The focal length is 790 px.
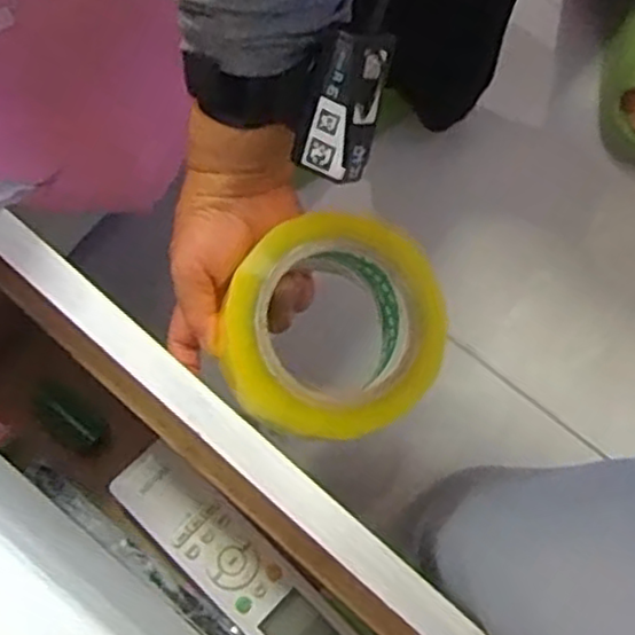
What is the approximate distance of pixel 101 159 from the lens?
0.495 meters

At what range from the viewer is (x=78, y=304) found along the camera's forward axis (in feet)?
1.338

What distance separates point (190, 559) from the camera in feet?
1.590

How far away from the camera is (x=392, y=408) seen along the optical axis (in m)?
0.396

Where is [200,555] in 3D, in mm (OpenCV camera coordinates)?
(-73, 148, 486)

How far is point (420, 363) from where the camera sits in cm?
40.0

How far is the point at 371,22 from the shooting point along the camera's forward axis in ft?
1.165

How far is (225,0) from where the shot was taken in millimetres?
338

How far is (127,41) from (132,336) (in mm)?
190

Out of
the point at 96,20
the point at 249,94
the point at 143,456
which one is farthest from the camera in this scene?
the point at 143,456

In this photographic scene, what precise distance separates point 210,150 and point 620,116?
42.1 centimetres

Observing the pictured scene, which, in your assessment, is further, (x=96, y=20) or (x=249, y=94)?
(x=96, y=20)

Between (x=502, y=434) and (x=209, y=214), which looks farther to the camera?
(x=502, y=434)

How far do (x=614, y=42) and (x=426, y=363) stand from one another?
16.59 inches

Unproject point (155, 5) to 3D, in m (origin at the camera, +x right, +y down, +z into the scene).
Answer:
(-0.098, -0.189, 0.480)

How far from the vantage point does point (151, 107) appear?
19.99 inches

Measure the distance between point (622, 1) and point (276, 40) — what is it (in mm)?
438

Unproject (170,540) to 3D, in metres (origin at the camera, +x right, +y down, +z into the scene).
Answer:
(-0.092, 0.139, 0.489)

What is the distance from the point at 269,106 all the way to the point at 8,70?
157 mm

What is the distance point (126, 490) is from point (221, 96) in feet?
0.855

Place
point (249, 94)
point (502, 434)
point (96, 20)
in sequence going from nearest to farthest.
point (249, 94), point (96, 20), point (502, 434)

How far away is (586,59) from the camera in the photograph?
70.3 cm

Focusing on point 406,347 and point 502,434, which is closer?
point 406,347
